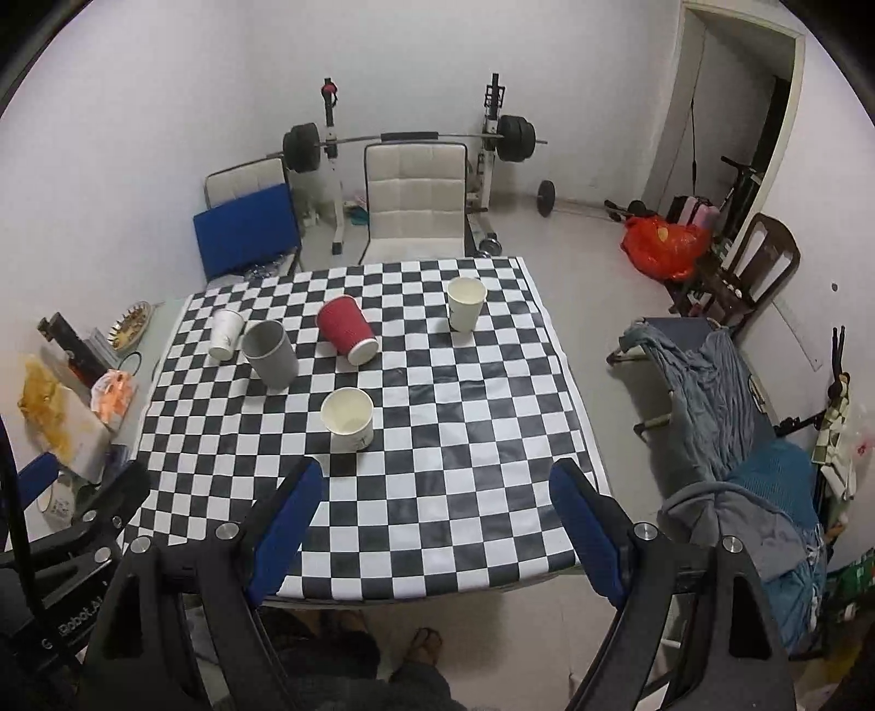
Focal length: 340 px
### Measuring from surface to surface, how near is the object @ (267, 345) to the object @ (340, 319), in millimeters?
64

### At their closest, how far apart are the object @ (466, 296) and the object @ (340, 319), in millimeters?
150

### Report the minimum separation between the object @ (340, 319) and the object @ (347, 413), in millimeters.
103

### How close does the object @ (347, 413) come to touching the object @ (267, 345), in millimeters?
131

